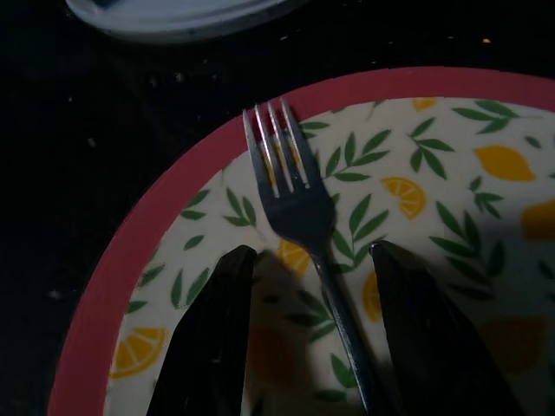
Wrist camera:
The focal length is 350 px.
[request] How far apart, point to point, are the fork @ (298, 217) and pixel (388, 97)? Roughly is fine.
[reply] approximately 7 centimetres
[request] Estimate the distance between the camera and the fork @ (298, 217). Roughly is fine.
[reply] approximately 12 centimetres
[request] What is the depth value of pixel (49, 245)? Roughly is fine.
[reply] approximately 14 centimetres
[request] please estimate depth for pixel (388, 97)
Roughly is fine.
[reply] approximately 14 centimetres
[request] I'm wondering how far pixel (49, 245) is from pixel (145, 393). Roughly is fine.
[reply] approximately 7 centimetres
